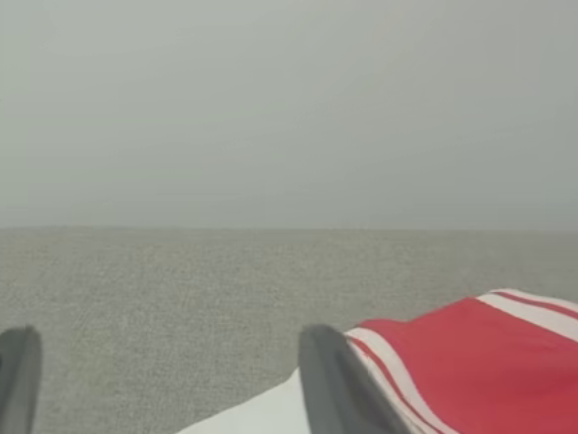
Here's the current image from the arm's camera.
[request] Depth to the surface at (462,375), please. I need it in centimetres.
[reply] 27.5 centimetres
[request] Camera-to-surface at (201,150) range, in centimetres?
[reply] 59.3 centimetres
[request] Let me know the depth of the surface at (99,77). I need it in centimetres.
[reply] 56.8 centimetres
